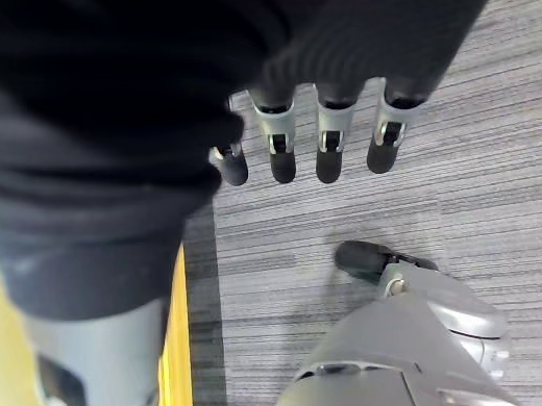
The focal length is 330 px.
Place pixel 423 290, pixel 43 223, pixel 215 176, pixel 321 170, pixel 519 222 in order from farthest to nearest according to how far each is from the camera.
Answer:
1. pixel 519 222
2. pixel 423 290
3. pixel 321 170
4. pixel 215 176
5. pixel 43 223

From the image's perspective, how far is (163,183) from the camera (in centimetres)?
6.2

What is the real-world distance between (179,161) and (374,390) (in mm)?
101

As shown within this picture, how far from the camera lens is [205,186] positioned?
0.235 feet

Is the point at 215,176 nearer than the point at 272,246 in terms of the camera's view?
Yes

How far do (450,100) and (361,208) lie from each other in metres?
0.232

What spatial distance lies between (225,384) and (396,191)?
1.719ft

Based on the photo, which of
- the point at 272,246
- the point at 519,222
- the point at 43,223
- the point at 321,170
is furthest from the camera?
the point at 272,246

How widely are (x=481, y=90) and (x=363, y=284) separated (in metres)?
0.380

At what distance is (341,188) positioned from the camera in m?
0.634

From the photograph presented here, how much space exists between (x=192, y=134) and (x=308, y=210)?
23.54 inches

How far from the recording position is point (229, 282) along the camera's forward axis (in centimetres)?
70.3

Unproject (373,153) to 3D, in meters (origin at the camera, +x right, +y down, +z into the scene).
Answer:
(0.058, -0.027, 0.191)

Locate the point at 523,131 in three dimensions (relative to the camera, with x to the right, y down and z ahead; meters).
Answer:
(0.397, -0.111, 0.530)

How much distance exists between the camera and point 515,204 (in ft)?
1.699

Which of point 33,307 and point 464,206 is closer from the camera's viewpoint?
point 33,307

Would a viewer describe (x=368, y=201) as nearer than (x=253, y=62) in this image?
No

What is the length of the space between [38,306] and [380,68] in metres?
0.098

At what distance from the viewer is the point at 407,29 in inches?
3.22

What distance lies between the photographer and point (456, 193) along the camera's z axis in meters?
0.554

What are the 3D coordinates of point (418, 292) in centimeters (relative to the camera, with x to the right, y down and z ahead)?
(13.7, 8.3, 30.0)

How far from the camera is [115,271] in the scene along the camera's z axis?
0.062 metres

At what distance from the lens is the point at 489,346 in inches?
11.08
